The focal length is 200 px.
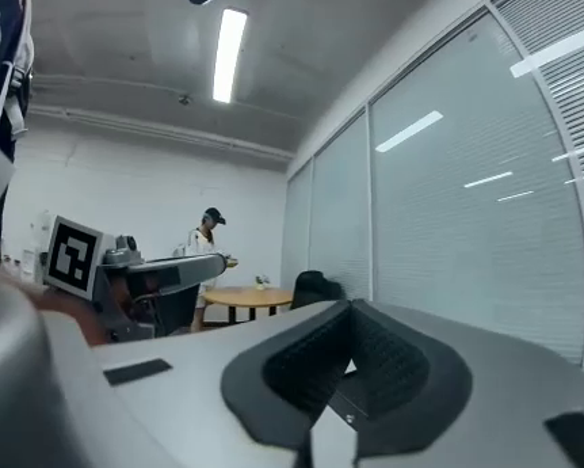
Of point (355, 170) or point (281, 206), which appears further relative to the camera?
point (281, 206)

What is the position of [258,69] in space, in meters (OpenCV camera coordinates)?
(-0.628, -2.320, 2.489)

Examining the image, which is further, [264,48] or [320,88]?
[320,88]

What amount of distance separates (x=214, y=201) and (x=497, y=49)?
3.67 metres

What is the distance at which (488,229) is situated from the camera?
0.56 meters

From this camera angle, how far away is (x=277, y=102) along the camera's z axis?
306.8 centimetres

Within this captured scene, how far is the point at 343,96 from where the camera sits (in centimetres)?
179.0

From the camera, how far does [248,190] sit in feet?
11.45

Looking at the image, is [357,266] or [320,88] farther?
[320,88]

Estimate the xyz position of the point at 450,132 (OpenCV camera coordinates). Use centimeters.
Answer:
(74.0, -48.0, 70.5)

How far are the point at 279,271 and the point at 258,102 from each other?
2.85 meters

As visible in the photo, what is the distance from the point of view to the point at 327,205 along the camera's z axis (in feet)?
6.47

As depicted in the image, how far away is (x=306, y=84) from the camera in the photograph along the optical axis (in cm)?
259.7

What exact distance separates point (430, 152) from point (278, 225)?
2834mm

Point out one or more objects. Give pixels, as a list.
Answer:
- person (205, 232)

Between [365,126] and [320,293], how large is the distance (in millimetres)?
1409

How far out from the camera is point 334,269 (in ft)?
5.73

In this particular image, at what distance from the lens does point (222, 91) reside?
204.6 centimetres
